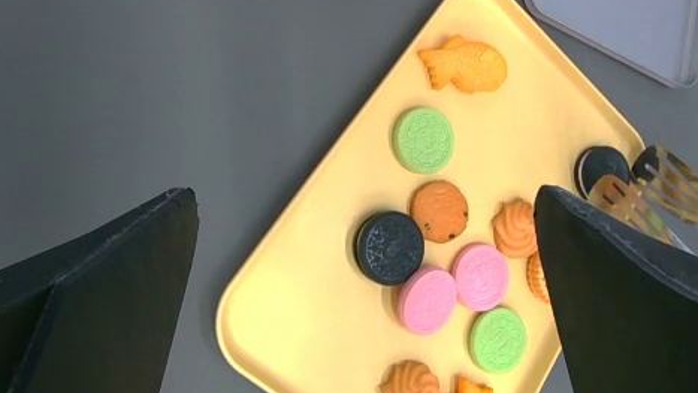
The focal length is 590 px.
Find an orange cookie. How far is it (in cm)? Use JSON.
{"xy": [437, 208], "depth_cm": 38.4}
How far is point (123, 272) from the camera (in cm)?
10.6
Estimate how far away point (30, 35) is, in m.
0.306
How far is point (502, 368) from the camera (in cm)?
39.1
